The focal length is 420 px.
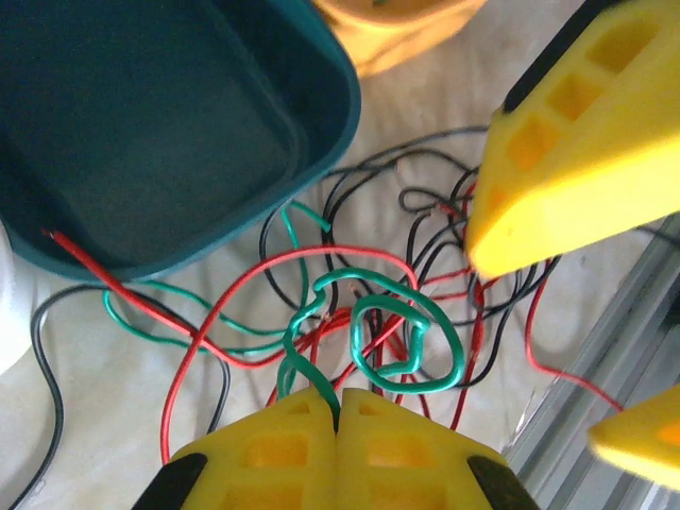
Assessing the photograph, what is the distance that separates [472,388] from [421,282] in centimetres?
7.2

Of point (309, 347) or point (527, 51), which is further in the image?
point (527, 51)

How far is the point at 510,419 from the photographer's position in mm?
247

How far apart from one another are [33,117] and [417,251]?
22.4 centimetres

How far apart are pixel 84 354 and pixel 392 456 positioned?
187 millimetres

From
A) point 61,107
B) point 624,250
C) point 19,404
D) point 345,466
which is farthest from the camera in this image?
point 624,250

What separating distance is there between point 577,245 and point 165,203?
0.648 feet

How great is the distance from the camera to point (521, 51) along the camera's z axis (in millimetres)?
308

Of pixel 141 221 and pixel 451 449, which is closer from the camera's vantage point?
pixel 451 449

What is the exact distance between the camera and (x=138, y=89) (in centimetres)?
23.4

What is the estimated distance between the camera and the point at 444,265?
0.26m

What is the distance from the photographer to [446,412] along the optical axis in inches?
9.39

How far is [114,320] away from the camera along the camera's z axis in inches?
8.08

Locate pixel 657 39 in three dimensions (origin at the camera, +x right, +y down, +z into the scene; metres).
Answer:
(0.059, -0.040, 0.075)

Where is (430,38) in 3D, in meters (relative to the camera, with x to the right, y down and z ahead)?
(0.062, -0.139, 0.263)

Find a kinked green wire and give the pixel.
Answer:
(366,276)

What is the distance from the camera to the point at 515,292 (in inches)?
9.64

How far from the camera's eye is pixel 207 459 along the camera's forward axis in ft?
0.21
